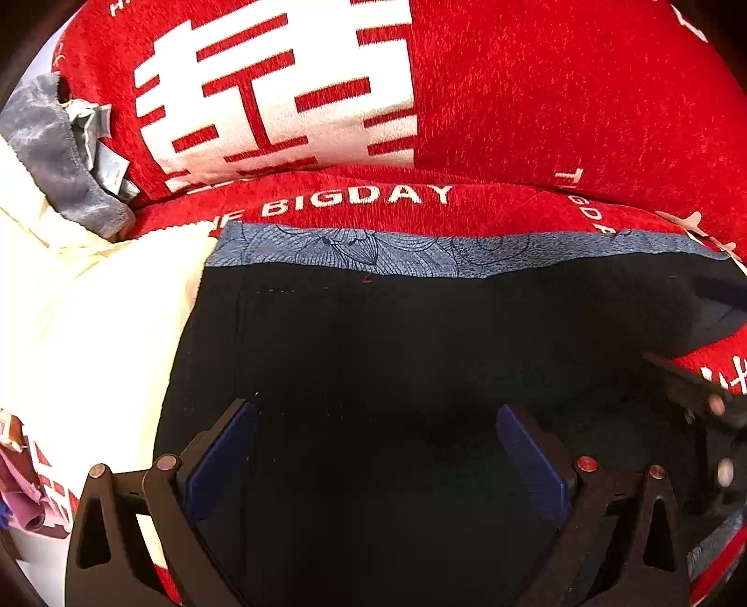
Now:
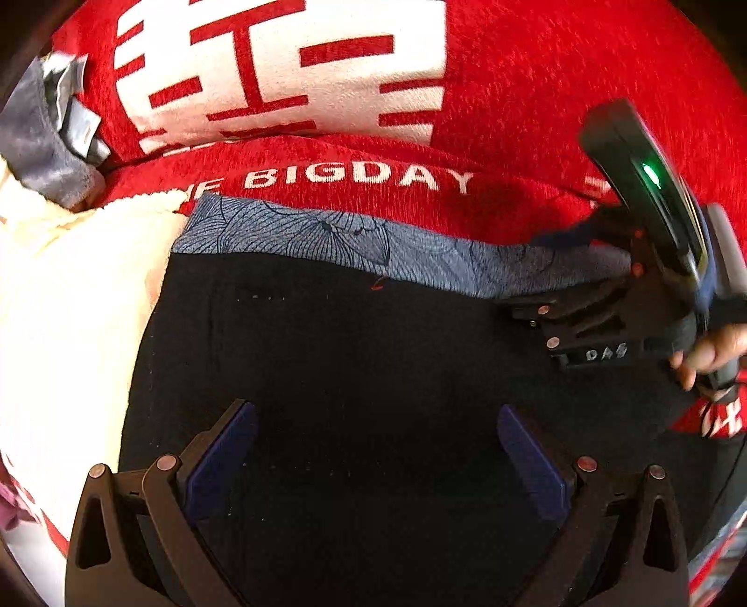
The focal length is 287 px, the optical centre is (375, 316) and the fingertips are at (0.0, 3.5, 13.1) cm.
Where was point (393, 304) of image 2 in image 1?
[383, 296]
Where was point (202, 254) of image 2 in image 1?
[229, 266]
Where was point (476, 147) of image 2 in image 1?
[453, 163]
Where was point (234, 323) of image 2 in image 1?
[254, 324]
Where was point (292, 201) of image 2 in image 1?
[301, 224]
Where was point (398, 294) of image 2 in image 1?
[386, 286]
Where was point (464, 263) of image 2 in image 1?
[445, 253]
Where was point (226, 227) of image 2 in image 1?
[247, 246]
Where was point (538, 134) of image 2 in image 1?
[503, 141]
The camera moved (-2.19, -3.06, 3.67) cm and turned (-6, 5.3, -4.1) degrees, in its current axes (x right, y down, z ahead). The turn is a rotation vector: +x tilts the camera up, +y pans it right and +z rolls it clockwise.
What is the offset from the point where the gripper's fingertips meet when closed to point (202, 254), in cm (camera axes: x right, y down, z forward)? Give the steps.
In image 1: (229, 266)
Lens distortion: significant, but it mostly cancels in the depth
Without the rotation = (229, 266) rotated by (6, -5.3, 4.1) degrees = (195, 218)
Shift in y = 218 − 254 = -36 px
Pixels from centre = 218 − 316 = -98 px
Depth = (focal length × move down − pixels from centre × move ahead) ÷ shift = (287 × (-3.06) − (-98) × 3.67) ÷ (-36) = (-878.22 − (-359.66)) ÷ (-36) = -518.56 ÷ (-36) = 14.4 cm
Right of the camera ≈ -10.2 cm
Down from the camera ≈ -3.7 cm
From the fingertips = (right, down, depth) − fingertips = (-10.2, -3.7, 14.4) − (0.0, 3.5, 13.1) = (-10.2, -7.2, 1.3) cm
If I closed now, would that point be between the fingertips? no
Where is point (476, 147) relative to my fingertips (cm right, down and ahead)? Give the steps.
In image 1: (453, 163)
Lens distortion: too large to triangulate
Depth by eye ≈ 22.5 cm
Right of the camera ≈ 9.6 cm
Down from the camera ≈ -16.0 cm
From the fingertips = (right, down, depth) − fingertips = (9.6, -16.0, 22.5) − (0.0, 3.5, 13.1) = (9.6, -19.5, 9.4) cm
If I closed now, would that point be between the fingertips? no
